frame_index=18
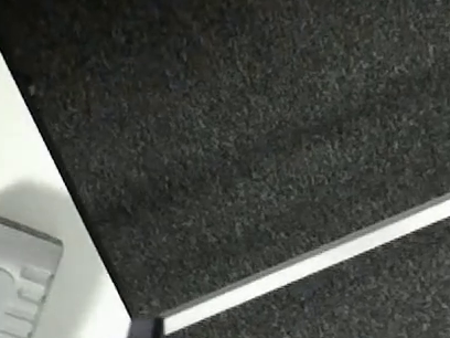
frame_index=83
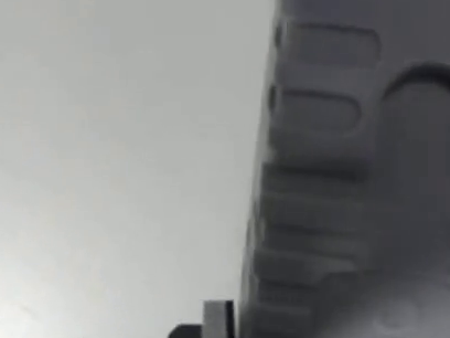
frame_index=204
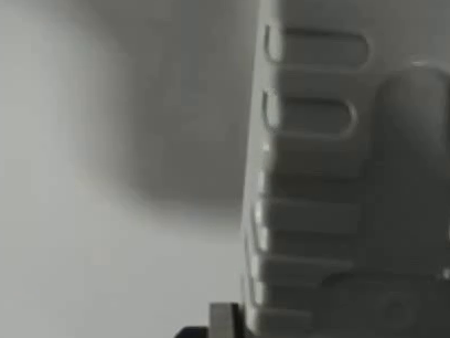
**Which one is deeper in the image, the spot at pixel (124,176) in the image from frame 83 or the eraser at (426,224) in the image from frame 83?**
The spot at pixel (124,176) in the image from frame 83.

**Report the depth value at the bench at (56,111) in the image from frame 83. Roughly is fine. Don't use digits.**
Nineteen centimetres.

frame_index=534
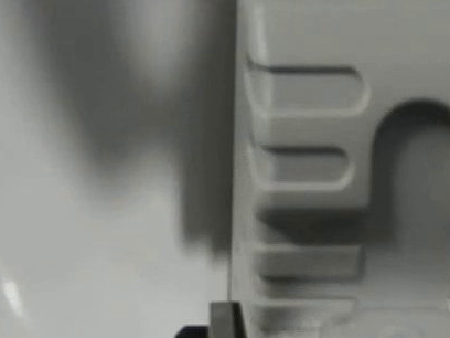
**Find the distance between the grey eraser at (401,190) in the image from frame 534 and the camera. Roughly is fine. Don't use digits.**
Fourteen centimetres.

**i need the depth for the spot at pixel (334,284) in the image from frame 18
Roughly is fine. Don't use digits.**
One hundred thirty centimetres.

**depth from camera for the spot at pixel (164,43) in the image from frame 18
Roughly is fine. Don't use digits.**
One hundred twenty centimetres.

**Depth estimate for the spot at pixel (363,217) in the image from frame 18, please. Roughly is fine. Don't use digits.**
One hundred thirty centimetres.

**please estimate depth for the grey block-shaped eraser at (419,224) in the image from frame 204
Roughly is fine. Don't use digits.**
Fourteen centimetres.

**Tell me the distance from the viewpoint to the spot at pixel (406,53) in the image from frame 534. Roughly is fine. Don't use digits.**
Thirteen centimetres.

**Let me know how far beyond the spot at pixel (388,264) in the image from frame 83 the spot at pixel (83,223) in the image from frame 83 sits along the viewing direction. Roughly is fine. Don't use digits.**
Five centimetres.

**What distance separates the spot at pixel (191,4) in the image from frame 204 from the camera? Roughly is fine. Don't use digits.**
Thirty-three centimetres.

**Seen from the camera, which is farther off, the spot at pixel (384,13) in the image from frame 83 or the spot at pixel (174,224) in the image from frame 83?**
The spot at pixel (174,224) in the image from frame 83.

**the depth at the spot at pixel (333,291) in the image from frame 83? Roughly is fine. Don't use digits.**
Fourteen centimetres.

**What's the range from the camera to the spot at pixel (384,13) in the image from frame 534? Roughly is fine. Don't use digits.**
Thirteen centimetres.

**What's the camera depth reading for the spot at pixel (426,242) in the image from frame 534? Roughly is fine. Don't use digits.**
Fourteen centimetres.

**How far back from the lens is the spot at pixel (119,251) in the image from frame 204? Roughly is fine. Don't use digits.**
Thirty-four centimetres.

